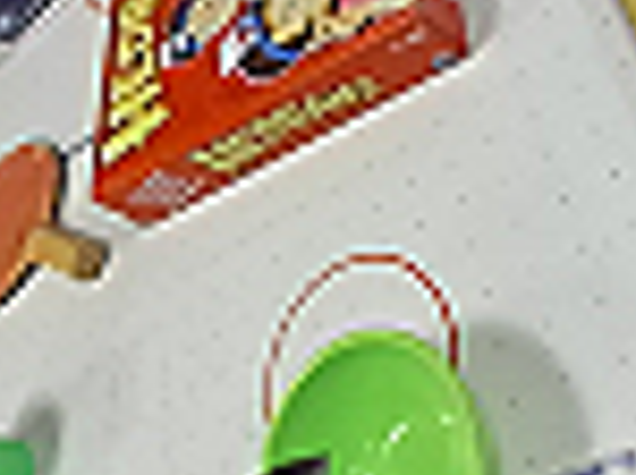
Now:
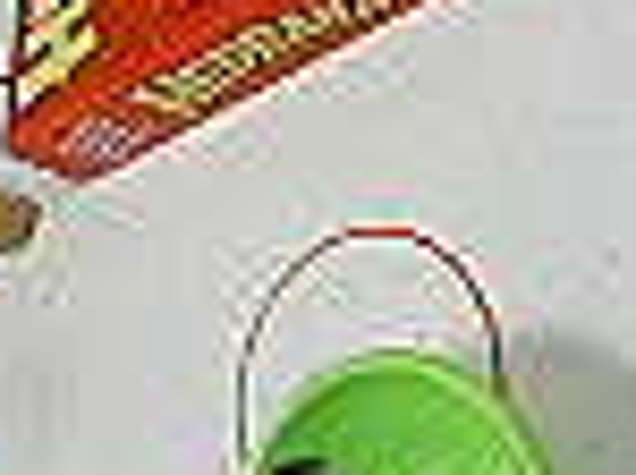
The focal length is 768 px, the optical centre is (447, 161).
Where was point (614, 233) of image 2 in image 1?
[533, 255]
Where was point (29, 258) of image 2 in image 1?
[103, 285]
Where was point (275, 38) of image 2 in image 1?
[302, 115]
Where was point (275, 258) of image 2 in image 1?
[296, 279]
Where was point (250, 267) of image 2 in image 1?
[277, 287]
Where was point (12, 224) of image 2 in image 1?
[90, 256]
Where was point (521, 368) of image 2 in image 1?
[468, 351]
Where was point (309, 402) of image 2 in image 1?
[315, 371]
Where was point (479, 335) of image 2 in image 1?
[439, 326]
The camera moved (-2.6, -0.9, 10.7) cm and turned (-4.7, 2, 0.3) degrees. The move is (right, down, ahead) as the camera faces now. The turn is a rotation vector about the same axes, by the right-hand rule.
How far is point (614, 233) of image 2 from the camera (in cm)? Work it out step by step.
Same point in image 1: (533, 255)
Lens distortion: small
Without the rotation = (533, 255) rotated by (4.7, -2, -0.3) degrees = (506, 191)
Parallax in x = 506 - 614 = -108 px
Pixels from centre = 506 - 447 = 59 px
Depth = (focal length * move right - pixels from centre * move ahead) / parallax = (768 * (-2.6) - 59 * 10.7) / (-108) = (-1996.8 - 631.3) / (-108) = -2628.1 / (-108) = 24.3 cm
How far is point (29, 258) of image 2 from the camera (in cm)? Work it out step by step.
Same point in image 1: (103, 285)
Lens distortion: small
Without the rotation = (103, 285) rotated by (4.7, -2, -0.3) degrees = (74, 224)
Parallax in x = 74 - 29 = 45 px
Pixels from centre = 74 - 447 = -373 px
Depth = (focal length * move right - pixels from centre * move ahead) / parallax = (768 * (-2.6) - (-373) * 10.7) / 45 = (-1996.8 - (-3991.1)) / 45 = 1994.3 / 45 = 44.3 cm
